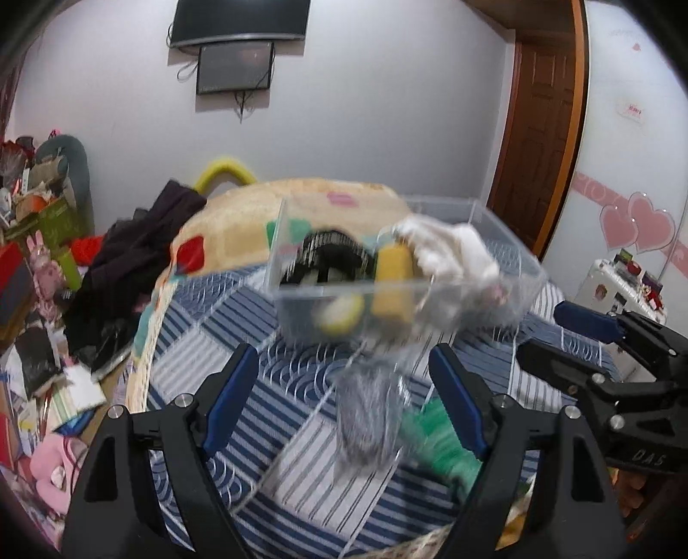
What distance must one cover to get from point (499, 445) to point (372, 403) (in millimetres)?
116

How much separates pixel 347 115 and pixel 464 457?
1657 millimetres

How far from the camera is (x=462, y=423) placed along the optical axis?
0.242ft

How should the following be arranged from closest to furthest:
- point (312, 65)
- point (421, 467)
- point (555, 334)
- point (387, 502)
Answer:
point (387, 502) → point (421, 467) → point (555, 334) → point (312, 65)

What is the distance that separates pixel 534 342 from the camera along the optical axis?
104mm

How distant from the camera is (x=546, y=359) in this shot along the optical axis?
0.315 ft

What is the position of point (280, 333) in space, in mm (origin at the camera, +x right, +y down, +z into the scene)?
(-60, 51, 236)

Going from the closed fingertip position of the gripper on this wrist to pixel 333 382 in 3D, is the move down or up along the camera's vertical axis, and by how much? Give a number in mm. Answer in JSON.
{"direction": "down", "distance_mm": 50}

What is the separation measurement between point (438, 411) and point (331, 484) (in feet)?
0.304

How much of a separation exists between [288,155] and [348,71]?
0.636 m

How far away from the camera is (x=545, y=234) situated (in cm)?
106.0

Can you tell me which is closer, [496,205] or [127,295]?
[127,295]

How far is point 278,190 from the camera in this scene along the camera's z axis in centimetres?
74.4

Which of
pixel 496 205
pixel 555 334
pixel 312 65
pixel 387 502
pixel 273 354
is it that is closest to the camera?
pixel 387 502

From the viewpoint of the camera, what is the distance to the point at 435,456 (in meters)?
0.135

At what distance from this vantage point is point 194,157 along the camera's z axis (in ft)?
3.901

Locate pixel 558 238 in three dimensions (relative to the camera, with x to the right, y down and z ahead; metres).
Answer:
(1.094, -0.202, 1.017)

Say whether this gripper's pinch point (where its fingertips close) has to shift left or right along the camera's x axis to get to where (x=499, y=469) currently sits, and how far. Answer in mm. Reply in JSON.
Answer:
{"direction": "right", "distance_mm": 39}

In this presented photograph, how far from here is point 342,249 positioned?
8.07 inches

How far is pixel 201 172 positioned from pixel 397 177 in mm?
1291

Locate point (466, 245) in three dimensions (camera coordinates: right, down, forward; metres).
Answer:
(0.114, -0.031, 0.230)

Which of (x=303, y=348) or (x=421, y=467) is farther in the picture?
(x=303, y=348)

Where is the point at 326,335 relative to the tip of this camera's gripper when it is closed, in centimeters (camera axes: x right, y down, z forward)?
(-1.6, 1.4, 9.0)

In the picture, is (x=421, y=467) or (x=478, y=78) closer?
(x=421, y=467)

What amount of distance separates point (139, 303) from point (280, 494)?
2.022 ft

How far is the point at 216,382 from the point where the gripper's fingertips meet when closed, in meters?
0.067

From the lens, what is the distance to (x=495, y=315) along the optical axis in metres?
0.233
